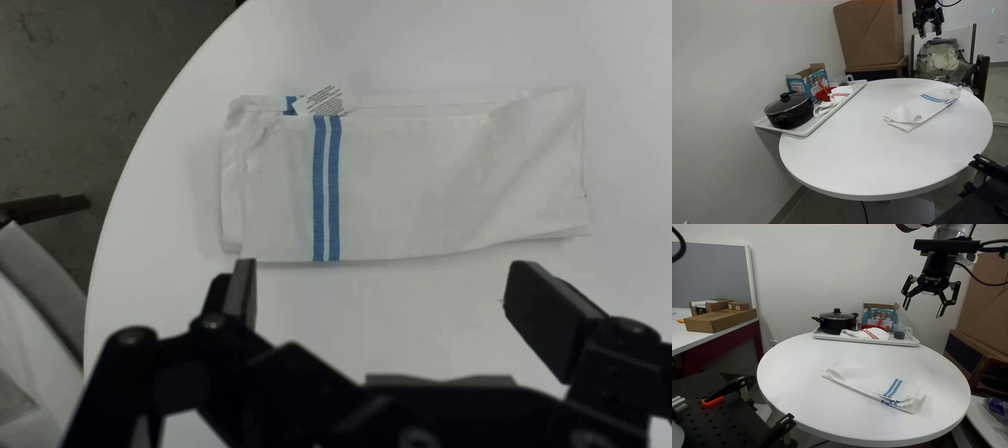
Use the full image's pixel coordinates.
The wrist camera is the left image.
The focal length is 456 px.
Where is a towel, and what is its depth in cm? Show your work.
Position in the image: (411, 187)
Edges: (219, 176), (584, 162)
Span in the image = √((584 − 219)² + (176 − 162)²) = 365 px
Actual span ≈ 35.5 cm
Depth = focal length × actual span / span in the image = 456 × 35.5 / 365 = 44.4 cm
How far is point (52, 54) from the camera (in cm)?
111.3
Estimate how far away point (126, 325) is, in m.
0.425
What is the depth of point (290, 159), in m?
0.427
